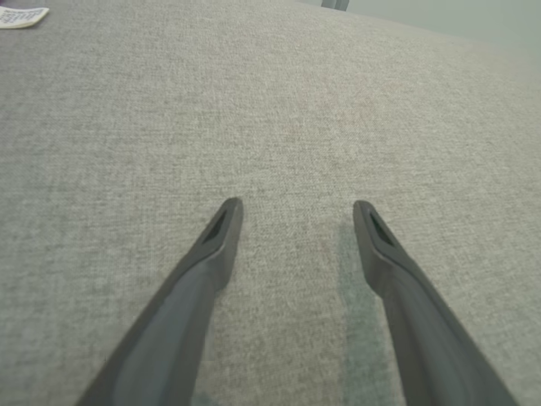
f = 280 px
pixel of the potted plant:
No potted plant in this image
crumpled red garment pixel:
No crumpled red garment in this image
